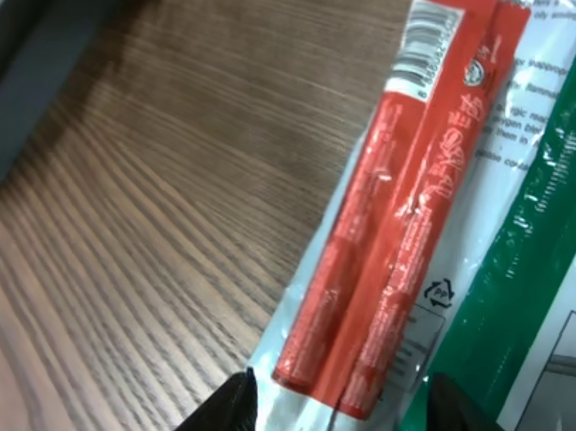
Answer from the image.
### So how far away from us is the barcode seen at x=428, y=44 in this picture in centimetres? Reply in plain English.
That's 12.5 cm.

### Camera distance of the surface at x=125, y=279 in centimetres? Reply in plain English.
The camera is 20.0 cm from the surface at x=125, y=279.

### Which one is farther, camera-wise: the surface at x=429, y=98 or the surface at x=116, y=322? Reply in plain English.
the surface at x=116, y=322

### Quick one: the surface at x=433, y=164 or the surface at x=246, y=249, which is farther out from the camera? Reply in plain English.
Farther: the surface at x=246, y=249

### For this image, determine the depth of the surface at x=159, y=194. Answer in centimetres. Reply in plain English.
20.3 cm, roughly.

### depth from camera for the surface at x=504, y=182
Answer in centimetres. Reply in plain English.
That's 11.9 cm.

